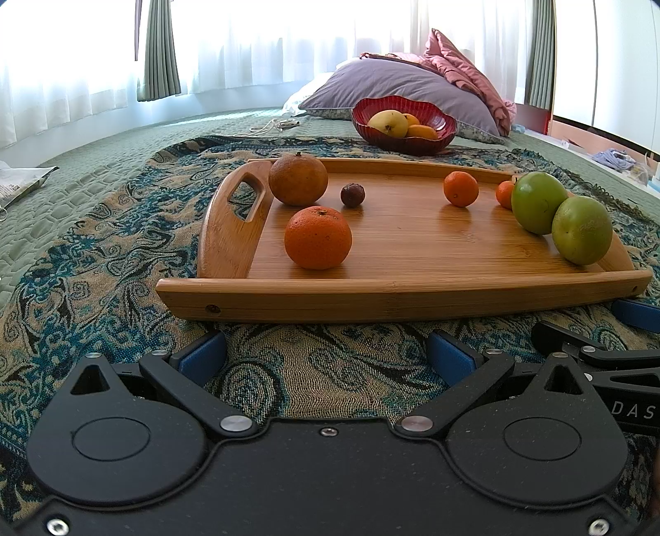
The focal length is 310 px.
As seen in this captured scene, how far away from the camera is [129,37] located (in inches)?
42.35

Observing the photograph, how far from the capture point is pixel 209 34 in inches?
50.56

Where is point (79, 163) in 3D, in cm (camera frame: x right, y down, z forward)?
(-70.6, -27.3, 62.8)

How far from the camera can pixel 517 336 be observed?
0.149 m

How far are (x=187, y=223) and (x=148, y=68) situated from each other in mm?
1567

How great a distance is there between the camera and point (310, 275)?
0.188 meters

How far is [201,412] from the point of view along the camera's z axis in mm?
62

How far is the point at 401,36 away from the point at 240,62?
891 millimetres

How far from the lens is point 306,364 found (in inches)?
5.40

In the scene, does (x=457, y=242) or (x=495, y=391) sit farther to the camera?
(x=457, y=242)

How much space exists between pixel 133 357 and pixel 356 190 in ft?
0.716

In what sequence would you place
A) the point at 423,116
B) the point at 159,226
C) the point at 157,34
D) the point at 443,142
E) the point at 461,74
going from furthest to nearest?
the point at 157,34 → the point at 461,74 → the point at 423,116 → the point at 443,142 → the point at 159,226

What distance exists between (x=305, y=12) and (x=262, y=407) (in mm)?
1801

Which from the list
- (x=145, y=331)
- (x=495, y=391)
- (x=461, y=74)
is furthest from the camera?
(x=461, y=74)

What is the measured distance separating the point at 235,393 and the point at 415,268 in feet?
0.442

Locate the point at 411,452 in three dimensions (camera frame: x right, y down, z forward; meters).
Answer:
(0.017, 0.038, 0.051)

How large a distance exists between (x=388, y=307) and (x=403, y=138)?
0.446m

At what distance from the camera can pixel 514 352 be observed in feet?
0.458

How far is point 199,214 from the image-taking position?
0.270 metres

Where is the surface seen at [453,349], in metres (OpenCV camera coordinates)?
(0.051, 0.037, 0.115)

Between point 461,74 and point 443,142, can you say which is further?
point 461,74

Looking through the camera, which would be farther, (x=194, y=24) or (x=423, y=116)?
(x=194, y=24)

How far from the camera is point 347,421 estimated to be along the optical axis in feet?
0.204
